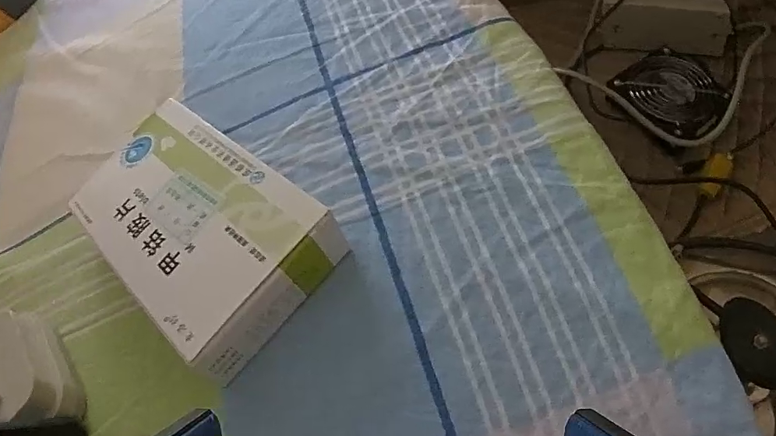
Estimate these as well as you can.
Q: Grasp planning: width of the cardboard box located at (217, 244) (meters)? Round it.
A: Roughly 0.07 m.
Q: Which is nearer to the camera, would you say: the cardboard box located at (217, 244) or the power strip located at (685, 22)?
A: The nearer one is the cardboard box.
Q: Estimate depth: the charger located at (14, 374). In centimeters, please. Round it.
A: I'd say 20 cm.
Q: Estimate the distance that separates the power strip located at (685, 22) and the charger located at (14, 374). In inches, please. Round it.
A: Close to 27 in.
